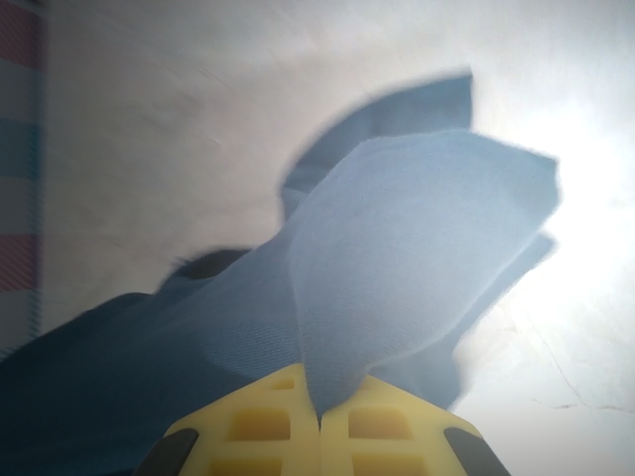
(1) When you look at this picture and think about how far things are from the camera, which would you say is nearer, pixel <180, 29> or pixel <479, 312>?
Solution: pixel <479, 312>
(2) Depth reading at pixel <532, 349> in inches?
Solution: 9.9 inches
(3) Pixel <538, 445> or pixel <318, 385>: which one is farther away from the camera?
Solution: pixel <538, 445>
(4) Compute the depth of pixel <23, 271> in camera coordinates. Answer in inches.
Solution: 23.9 inches
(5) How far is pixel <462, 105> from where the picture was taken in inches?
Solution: 10.6 inches
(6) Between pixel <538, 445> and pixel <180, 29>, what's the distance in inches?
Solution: 19.3 inches
